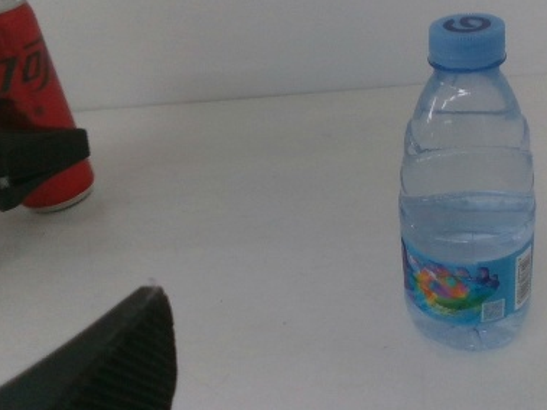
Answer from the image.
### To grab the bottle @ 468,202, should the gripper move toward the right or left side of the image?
Right.

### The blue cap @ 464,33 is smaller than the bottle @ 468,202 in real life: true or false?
True.

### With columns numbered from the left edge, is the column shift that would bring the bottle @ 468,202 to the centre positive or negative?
Negative.

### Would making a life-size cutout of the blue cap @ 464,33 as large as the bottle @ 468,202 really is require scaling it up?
Yes.

